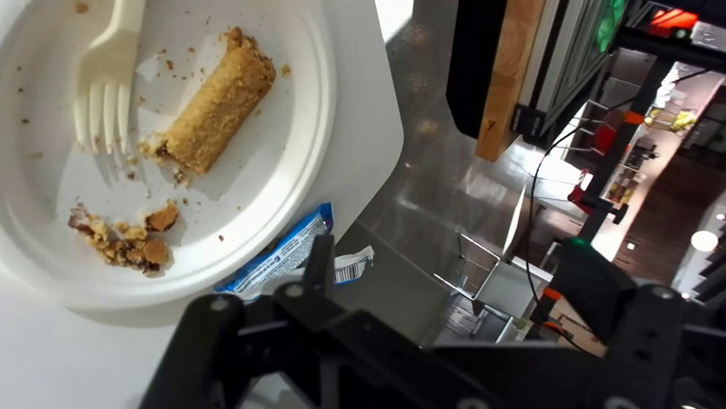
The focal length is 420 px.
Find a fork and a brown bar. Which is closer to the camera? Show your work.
Fork: at (111, 65), depth: about 19.2 cm
Brown bar: at (218, 108), depth: about 23.9 cm
Comparison: 19.2 < 23.9
Answer: fork
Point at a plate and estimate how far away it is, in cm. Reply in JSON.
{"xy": [314, 108], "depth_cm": 30.6}
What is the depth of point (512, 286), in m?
3.70
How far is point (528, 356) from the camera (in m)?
0.09
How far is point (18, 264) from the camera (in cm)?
19.8
